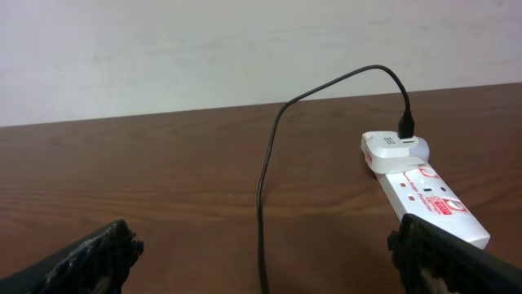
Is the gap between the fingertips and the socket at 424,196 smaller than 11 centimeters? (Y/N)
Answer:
N
